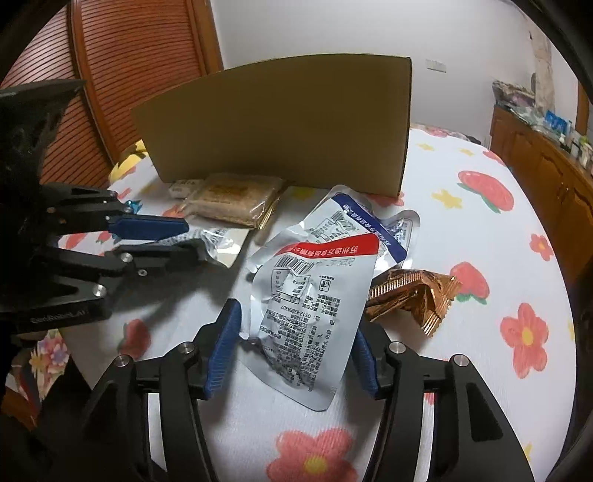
distance camera to the surface at 311,208 (centimetres): 19
farther from viewpoint the surface at 201,154 vs the blue-banded silver pouch: surface at 201,154
the surface at 166,267 depth value (centimetres): 12
crumpled copper foil wrapper position in the image: 414,292
